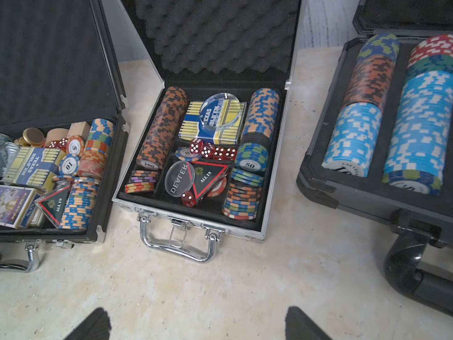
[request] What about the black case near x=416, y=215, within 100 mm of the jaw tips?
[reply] no
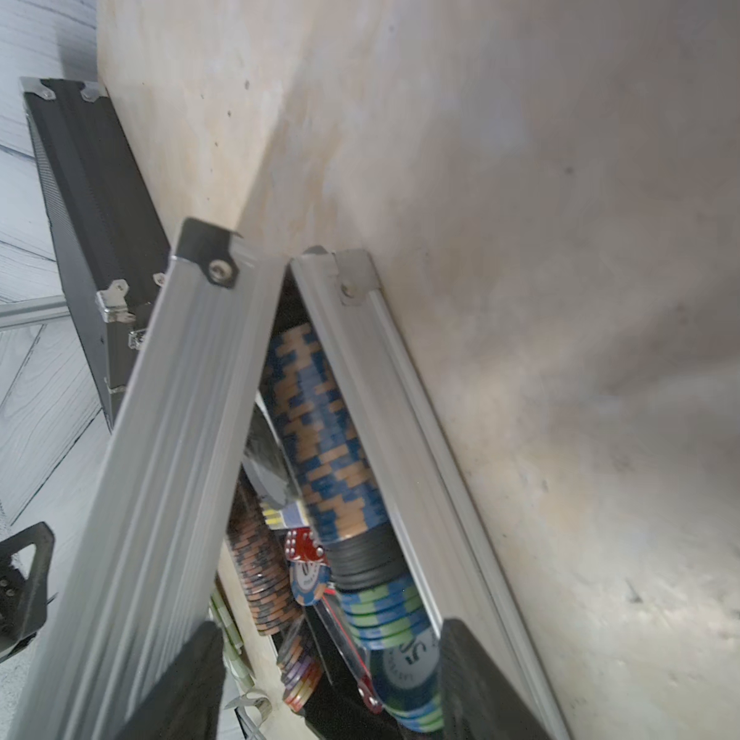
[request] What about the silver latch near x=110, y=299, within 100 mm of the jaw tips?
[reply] no
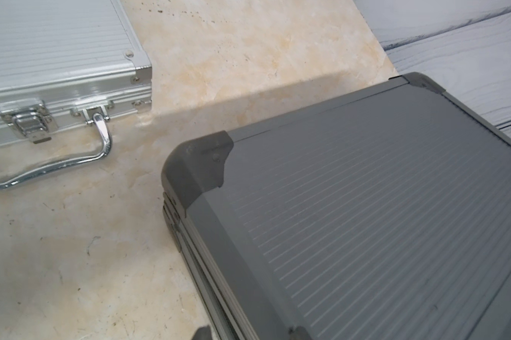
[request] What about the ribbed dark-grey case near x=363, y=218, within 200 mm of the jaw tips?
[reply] yes
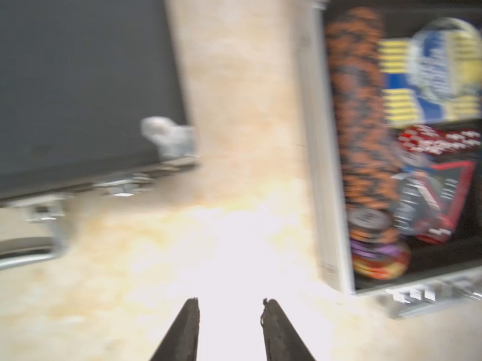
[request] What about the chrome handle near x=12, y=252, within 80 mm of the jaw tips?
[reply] no
